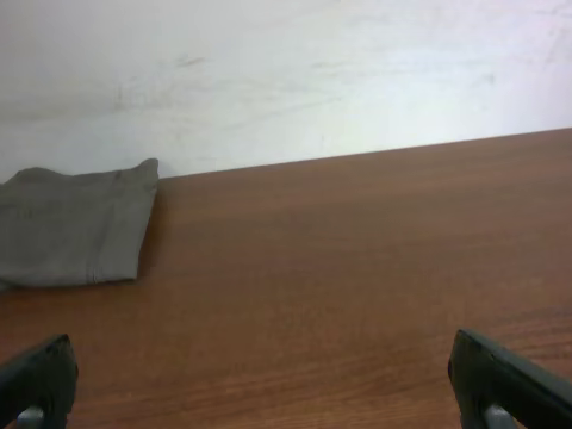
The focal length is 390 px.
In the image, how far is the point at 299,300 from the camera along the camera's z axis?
0.360m

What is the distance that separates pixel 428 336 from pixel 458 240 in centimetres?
14.9

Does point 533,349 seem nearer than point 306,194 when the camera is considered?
Yes

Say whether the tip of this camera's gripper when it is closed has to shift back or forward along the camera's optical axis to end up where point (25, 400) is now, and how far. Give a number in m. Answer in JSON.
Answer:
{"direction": "back", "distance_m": 0.022}

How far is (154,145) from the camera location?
1.940 feet

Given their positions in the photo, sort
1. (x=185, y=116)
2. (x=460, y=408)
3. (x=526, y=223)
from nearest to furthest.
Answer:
1. (x=460, y=408)
2. (x=526, y=223)
3. (x=185, y=116)

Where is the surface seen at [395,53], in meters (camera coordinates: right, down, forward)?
(0.159, -0.237, 0.576)

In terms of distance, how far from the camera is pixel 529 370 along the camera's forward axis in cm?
7.3

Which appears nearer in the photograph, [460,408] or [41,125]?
[460,408]

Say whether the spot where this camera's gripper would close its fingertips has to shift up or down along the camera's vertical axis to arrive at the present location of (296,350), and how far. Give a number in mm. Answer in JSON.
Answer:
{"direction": "down", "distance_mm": 75}

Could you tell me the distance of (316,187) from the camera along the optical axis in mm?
553

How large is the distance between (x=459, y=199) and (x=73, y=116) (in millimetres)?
549

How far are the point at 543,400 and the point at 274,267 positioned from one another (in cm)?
34.3

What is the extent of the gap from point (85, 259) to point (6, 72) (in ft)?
1.056

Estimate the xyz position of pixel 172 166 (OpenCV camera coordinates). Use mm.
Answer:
(-183, -77, 611)

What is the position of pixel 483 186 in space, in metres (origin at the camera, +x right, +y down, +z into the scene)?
(0.259, -0.037, 0.522)

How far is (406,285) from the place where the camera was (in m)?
0.369

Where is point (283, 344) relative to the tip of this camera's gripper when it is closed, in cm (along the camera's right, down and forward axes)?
(0.3, 7.3, 22.2)

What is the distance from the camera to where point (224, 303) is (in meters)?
0.363

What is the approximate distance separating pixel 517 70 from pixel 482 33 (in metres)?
0.090

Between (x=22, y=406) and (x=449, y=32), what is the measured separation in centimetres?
65.3

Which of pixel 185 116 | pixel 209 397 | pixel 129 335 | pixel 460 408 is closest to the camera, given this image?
pixel 460 408

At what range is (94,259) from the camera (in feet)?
1.301

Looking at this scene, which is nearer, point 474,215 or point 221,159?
point 474,215

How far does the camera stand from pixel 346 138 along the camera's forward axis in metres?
0.629

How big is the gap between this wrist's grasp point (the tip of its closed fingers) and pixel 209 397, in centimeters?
21.5

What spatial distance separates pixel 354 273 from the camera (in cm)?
38.9
